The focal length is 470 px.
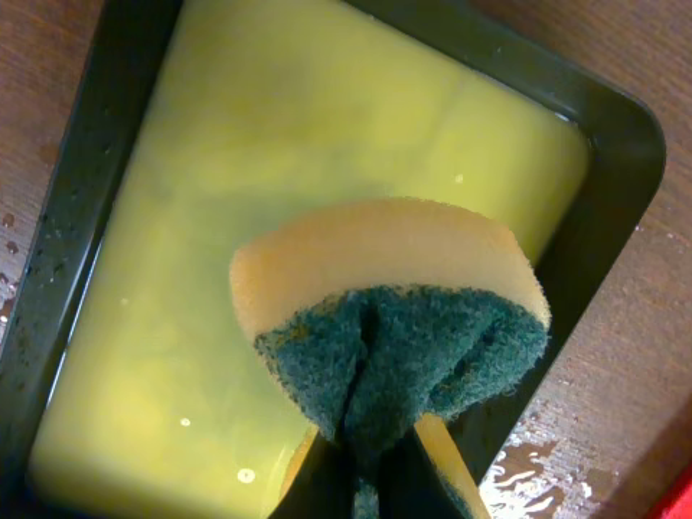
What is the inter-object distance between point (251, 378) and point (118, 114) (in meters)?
0.122

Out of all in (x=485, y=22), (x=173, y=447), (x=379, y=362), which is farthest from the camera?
(x=173, y=447)

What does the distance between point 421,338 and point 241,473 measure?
196mm

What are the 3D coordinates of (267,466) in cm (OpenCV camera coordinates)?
(-3.8, 10.1, 23.0)

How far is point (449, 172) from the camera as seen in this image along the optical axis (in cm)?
19.5

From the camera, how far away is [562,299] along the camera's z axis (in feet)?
0.624

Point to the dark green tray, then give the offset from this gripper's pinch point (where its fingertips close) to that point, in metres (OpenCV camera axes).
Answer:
(55, 216), offset (-0.104, -0.049, 0.070)

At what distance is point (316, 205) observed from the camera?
0.198m

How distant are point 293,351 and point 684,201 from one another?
211 mm

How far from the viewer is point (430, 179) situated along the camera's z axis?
19.6 cm

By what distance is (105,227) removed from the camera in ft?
0.651

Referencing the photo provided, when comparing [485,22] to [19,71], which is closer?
[485,22]

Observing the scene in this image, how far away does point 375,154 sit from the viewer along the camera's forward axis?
0.193m

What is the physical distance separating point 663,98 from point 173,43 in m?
0.202

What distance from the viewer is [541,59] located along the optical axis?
15.9cm

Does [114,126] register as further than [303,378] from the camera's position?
Yes

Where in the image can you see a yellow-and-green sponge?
[385,317]

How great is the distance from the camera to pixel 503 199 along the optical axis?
198 millimetres

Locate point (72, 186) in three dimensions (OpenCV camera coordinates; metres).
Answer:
(-0.095, -0.025, 0.167)
